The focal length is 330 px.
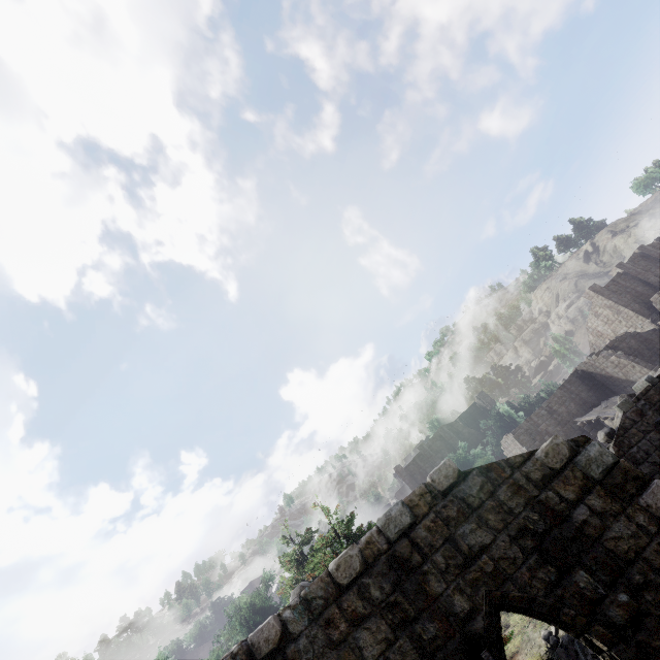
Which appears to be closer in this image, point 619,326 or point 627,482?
point 627,482

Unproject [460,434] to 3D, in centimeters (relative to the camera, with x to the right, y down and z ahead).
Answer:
(2042, 1638, 5166)

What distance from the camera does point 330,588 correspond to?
19.0 ft

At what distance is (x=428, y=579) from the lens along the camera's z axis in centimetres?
557

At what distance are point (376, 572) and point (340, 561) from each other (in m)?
0.65

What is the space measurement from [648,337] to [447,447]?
2874cm

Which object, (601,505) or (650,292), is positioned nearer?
(601,505)

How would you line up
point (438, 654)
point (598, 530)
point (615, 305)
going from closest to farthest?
point (438, 654), point (598, 530), point (615, 305)

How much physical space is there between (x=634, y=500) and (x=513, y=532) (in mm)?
2076

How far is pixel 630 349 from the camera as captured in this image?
32781 millimetres

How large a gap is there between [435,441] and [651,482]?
5008 centimetres

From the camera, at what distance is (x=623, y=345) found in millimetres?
33125

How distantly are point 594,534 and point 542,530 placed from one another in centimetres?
76

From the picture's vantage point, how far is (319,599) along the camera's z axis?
5742mm

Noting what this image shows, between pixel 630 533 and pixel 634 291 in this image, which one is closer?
pixel 630 533

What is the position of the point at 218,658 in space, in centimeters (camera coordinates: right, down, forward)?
(-1031, 3026, 3041)

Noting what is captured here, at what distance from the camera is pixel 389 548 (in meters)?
5.91

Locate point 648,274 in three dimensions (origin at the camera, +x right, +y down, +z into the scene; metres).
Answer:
(35.70, -6.19, 37.03)

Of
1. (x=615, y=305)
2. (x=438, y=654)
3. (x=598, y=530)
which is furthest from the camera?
(x=615, y=305)

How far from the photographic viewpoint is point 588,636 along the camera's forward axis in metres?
4.90

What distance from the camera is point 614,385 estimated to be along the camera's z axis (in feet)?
99.0

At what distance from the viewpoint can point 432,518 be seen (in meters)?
6.01

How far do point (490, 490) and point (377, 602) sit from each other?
274cm
